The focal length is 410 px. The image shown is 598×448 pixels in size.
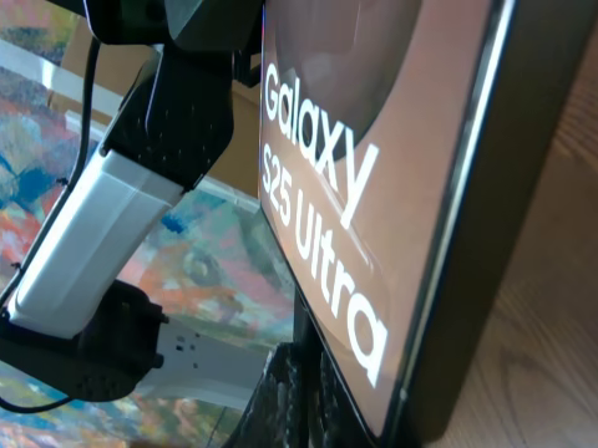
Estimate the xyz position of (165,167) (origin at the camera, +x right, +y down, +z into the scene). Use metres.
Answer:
(-0.075, -0.032, 0.226)

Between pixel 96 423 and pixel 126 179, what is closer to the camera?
pixel 126 179

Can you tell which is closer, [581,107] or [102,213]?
[102,213]

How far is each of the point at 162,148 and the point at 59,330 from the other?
0.19 meters

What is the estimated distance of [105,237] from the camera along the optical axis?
0.26m

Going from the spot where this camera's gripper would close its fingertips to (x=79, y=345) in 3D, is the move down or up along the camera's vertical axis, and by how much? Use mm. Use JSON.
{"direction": "down", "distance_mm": 63}

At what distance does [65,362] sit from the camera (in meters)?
0.32

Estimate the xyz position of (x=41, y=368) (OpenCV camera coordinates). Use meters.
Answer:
(-0.201, 0.113, 0.312)

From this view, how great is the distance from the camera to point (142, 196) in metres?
0.24

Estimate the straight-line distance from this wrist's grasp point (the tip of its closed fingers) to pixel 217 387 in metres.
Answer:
0.35

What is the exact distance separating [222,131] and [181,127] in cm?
2.2

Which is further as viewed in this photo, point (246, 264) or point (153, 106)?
point (246, 264)

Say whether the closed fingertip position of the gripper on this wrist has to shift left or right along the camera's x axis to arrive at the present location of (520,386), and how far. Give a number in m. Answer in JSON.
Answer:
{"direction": "right", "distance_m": 0.243}

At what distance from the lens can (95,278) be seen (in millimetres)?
282

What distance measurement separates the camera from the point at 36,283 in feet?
0.90

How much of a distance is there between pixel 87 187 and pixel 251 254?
0.89 meters

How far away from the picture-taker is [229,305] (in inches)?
47.20

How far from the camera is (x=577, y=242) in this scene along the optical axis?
0.45 metres

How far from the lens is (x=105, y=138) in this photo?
8.54 inches

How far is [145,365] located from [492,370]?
385mm

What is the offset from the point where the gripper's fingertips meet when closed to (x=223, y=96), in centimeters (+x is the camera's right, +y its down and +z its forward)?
(-3.9, -10.2, 11.7)

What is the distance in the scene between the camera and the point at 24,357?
11.97 inches

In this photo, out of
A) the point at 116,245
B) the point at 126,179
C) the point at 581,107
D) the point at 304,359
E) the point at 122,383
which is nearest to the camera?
the point at 304,359

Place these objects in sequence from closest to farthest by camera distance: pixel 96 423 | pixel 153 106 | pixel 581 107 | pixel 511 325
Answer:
pixel 153 106 → pixel 511 325 → pixel 581 107 → pixel 96 423

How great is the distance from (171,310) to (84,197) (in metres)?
1.00

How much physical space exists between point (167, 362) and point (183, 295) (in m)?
0.80

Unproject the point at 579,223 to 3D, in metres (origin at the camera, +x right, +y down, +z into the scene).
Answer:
(0.318, -0.001, 0.455)
